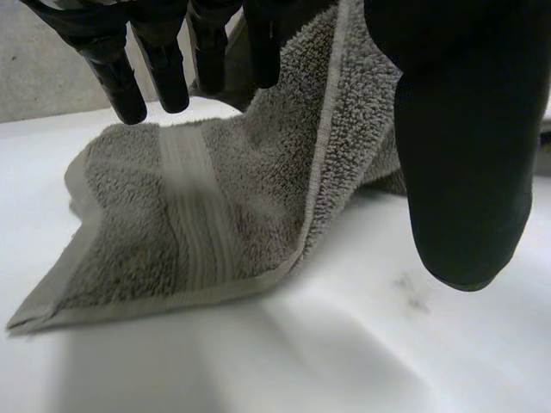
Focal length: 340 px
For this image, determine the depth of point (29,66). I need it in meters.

0.574 m

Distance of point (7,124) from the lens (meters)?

0.577 m

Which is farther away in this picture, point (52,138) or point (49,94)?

point (49,94)

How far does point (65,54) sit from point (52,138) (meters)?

0.194 m

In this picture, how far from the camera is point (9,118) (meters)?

0.586 m

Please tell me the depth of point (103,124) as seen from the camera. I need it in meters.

0.565 m

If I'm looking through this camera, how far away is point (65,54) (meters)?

0.592 m

